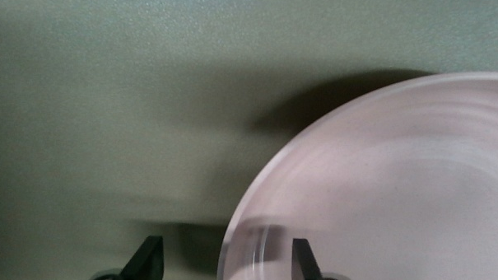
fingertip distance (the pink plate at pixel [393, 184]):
0.092 m
